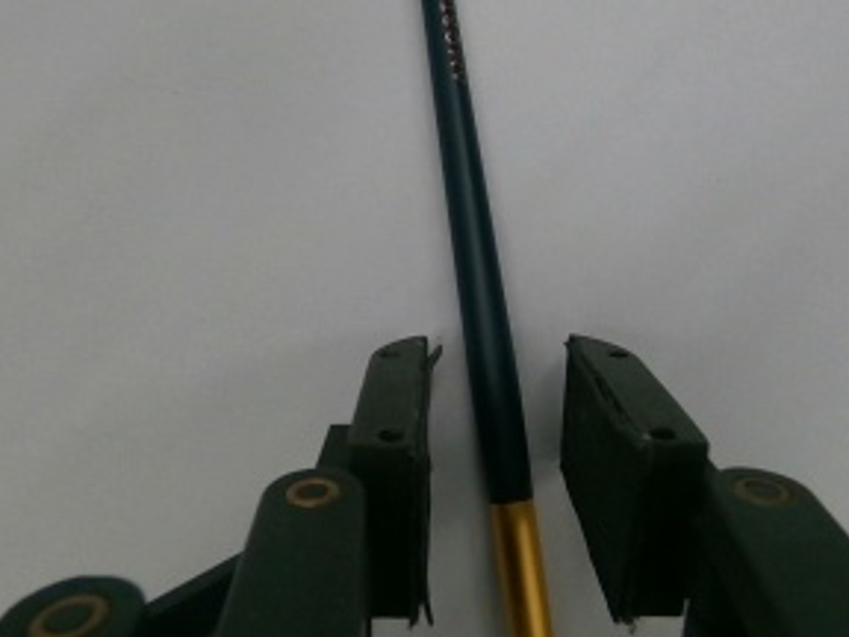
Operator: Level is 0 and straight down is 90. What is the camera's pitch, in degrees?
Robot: 83
